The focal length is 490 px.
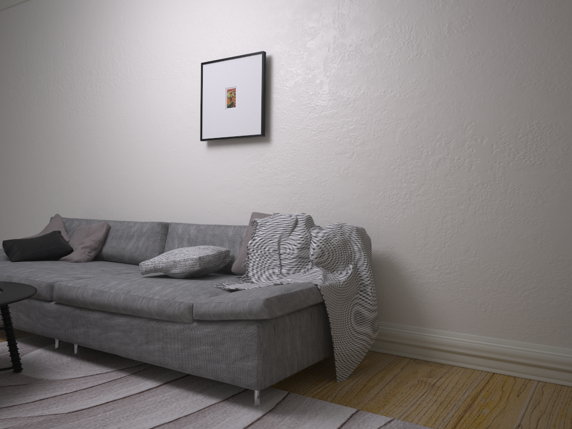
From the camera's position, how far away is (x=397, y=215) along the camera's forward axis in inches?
115

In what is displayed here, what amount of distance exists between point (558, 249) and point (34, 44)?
16.5 feet

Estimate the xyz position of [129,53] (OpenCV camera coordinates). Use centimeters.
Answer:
(-149, -136, 417)

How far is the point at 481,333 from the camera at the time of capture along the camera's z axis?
2.67m

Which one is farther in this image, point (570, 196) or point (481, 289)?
point (481, 289)

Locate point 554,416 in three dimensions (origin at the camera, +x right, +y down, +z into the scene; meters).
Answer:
(1.05, 0.85, 2.08)

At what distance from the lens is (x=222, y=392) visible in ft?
7.44

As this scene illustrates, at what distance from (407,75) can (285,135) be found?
902 millimetres

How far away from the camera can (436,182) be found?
2.79m

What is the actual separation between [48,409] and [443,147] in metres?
2.30

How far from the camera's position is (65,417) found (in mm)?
1987

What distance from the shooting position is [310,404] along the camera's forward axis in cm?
215

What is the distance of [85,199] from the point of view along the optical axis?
4.51 meters

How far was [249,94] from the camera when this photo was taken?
3413 millimetres

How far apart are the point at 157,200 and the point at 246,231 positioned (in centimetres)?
122

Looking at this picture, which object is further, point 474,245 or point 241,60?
point 241,60

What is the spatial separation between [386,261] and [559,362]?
3.38 feet

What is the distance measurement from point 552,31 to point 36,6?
474 centimetres

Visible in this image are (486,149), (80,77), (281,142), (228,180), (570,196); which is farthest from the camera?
(80,77)

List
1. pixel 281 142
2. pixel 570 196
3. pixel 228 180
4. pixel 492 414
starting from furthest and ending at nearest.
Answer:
pixel 228 180
pixel 281 142
pixel 570 196
pixel 492 414

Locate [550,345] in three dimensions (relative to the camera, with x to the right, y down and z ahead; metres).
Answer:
(1.23, 0.66, 2.49)

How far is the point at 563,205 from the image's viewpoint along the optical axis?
2.46 metres

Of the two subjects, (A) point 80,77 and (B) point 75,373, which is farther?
(A) point 80,77
